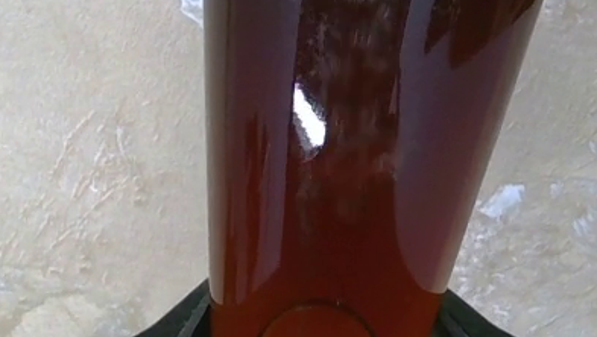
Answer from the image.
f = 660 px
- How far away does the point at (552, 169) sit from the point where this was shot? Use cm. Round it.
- 22 cm.
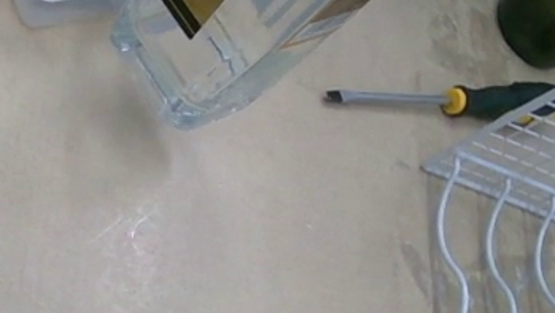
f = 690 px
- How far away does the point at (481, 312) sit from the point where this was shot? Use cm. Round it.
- 44 cm.
